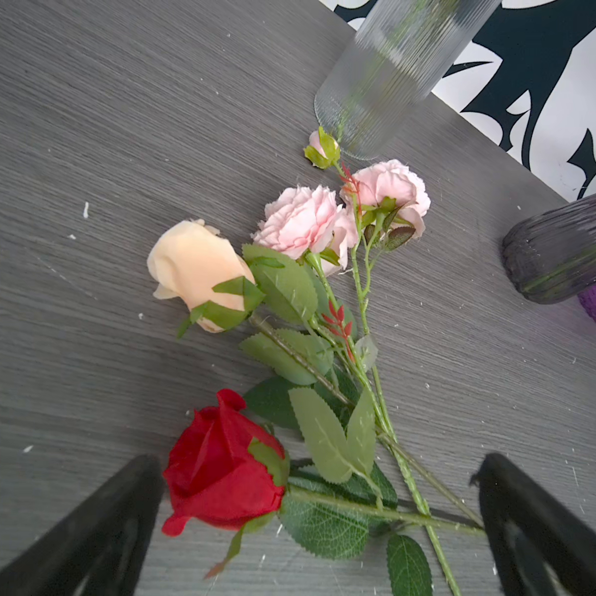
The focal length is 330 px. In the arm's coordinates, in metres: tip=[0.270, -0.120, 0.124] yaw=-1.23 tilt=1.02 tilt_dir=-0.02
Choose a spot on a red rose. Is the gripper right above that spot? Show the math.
Red rose: pixel (225, 491)
Going straight down, the gripper lands at: (235, 473)
Gap right in the image ≈ -0.003 m
Gap up in the image ≈ -0.006 m
Image right, in the arm's axes = (cos(yaw), sin(yaw)) = (cos(-1.23), sin(-1.23)) = (0.334, -0.942)
Image up, in the arm's axes = (-sin(yaw), cos(yaw)) = (0.942, 0.334)
Move = gap right × image right + gap up × image up = -0.003 × (0.334, -0.942) + (-0.006) × (0.942, 0.334) = (-0.007, 0.001) m
New position = tip + move = (0.270, -0.120) + (-0.007, 0.001) = (0.263, -0.119) m
Length of the move = √((-0.007)² + 0.001²) = 0.007 m
Lined up (within 0.02 m)? 0.007 < 0.02, so yes
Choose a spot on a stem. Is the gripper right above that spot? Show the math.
Stem: pixel (308, 495)
Going straight down, the gripper lands at: (235, 473)
Gap right in the image ≈ 0.048 m
Gap up in the image ≈ -0.012 m
Image right, in the arm's axes = (cos(yaw), sin(yaw)) = (cos(-1.23), sin(-1.23)) = (0.334, -0.942)
Image up, in the arm's axes = (-sin(yaw), cos(yaw)) = (0.942, 0.334)
Move = gap right × image right + gap up × image up = 0.048 × (0.334, -0.942) + (-0.012) × (0.942, 0.334) = (0.005, -0.049) m
New position = tip + move = (0.270, -0.120) + (0.005, -0.049) = (0.275, -0.169) m
Length of the move = √(0.005² + (-0.049)²) = 0.049 m
Lined up (within 0.02 m)? 0.049 ≥ 0.02, so no
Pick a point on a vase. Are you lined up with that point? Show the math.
Vase: pixel (576, 245)
Going straight down, the gripper lands at: (235, 473)
Gap right in the image ≈ 0.350 m
Gap up in the image ≈ 0.198 m
Image right, in the arm's axes = (cos(yaw), sin(yaw)) = (cos(-1.23), sin(-1.23)) = (0.334, -0.942)
Image up, in the arm's axes = (-sin(yaw), cos(yaw)) = (0.942, 0.334)
Move = gap right × image right + gap up × image up = 0.350 × (0.334, -0.942) + 0.198 × (0.942, 0.334) = (0.303, -0.264) m
New position = tip + move = (0.270, -0.120) + (0.303, -0.264) = (0.573, -0.384) m
Length of the move = √(0.303² + (-0.264)²) = 0.402 m
Lined up (within 0.02 m)? 0.402 ≥ 0.02, so no
